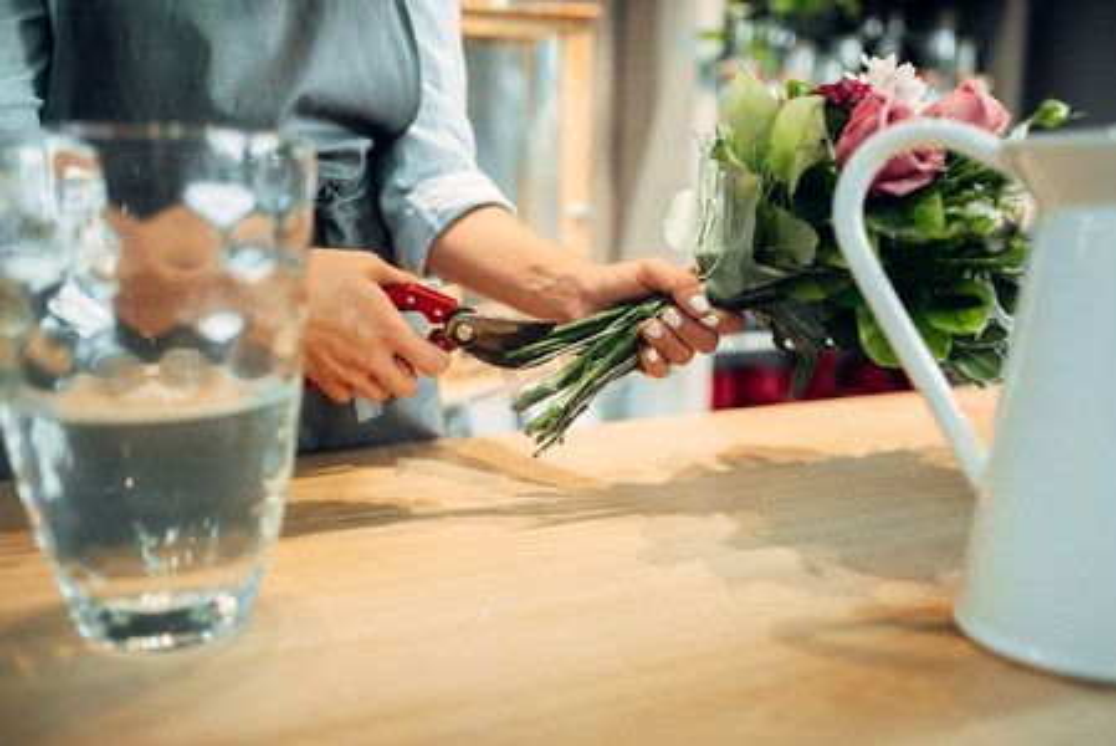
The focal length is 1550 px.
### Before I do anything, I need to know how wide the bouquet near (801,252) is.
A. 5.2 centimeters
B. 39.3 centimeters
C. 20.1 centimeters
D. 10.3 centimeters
C

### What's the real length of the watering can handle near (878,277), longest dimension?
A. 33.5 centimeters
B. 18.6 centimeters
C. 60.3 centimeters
B

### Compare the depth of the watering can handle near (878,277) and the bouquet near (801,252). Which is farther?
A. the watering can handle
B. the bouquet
B

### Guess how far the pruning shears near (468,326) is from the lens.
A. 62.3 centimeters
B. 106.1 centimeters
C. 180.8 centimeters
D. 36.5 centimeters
B

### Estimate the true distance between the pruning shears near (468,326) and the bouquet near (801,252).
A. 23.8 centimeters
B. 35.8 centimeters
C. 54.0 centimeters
A

